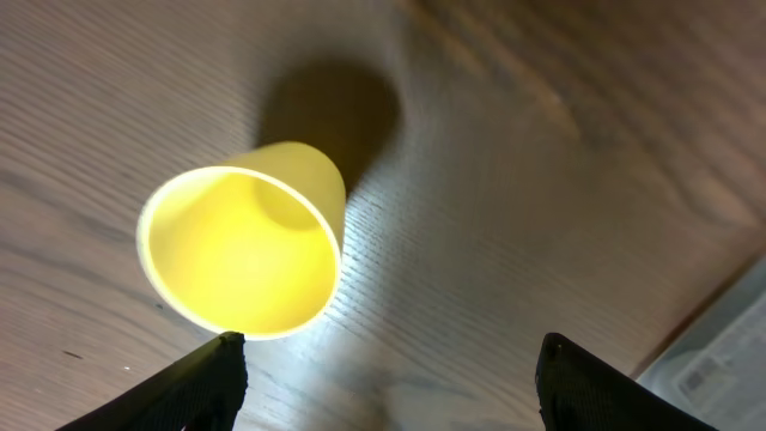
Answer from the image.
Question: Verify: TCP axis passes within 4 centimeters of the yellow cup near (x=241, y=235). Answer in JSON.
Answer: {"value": false}

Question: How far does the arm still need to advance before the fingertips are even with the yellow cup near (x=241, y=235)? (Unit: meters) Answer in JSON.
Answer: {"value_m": 0.107}

